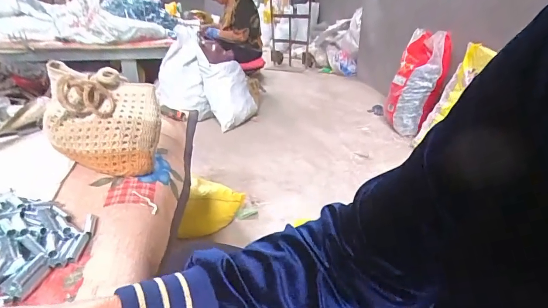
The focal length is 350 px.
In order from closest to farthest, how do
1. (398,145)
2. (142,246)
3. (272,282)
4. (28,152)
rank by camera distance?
(272,282), (142,246), (28,152), (398,145)

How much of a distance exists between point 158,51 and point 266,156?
119.7 cm

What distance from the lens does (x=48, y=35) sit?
2412 mm

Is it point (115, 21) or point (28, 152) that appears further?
point (115, 21)

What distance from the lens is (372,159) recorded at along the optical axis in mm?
2018

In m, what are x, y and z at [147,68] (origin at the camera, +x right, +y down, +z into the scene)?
(-0.926, -0.623, 2.561)

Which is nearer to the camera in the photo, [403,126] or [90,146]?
[90,146]

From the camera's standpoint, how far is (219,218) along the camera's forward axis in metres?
1.288

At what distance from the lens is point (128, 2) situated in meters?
2.563

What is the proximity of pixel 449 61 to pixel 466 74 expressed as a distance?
0.645 metres

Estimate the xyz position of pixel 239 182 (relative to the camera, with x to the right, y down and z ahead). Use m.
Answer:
(-0.162, 0.134, 1.638)

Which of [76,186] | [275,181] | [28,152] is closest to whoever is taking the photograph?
[76,186]

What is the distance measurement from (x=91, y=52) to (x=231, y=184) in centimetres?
137.8

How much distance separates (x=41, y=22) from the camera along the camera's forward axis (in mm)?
2374

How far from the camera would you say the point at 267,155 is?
200.6 centimetres

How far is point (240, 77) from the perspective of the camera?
95.57 inches

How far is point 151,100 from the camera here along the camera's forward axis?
61.5 cm

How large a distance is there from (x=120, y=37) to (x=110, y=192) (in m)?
1.895

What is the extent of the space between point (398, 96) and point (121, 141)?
1950mm

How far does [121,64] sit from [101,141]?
6.853 feet

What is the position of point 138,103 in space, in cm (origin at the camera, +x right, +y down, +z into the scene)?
(-23.6, -8.8, 61.1)

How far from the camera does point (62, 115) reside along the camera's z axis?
0.587 metres

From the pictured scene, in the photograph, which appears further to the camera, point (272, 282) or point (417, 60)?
point (417, 60)
